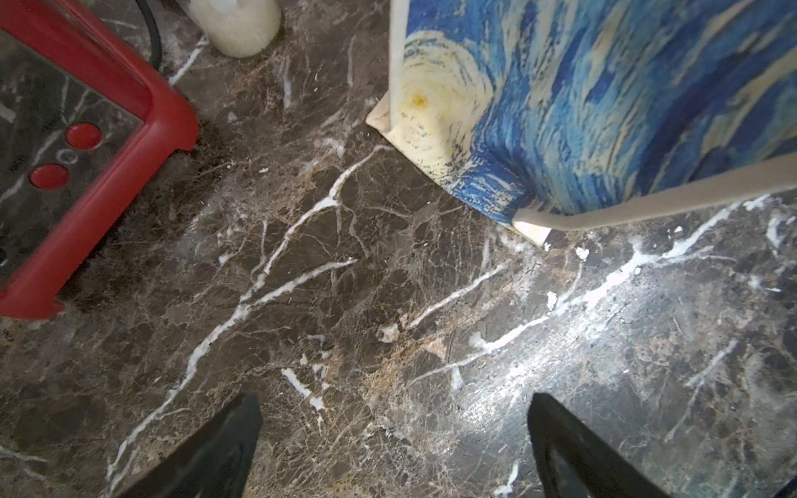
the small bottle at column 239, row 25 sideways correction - left: 11.3 centimeters
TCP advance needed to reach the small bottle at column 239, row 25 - 18.6 centimeters
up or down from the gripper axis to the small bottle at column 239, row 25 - up
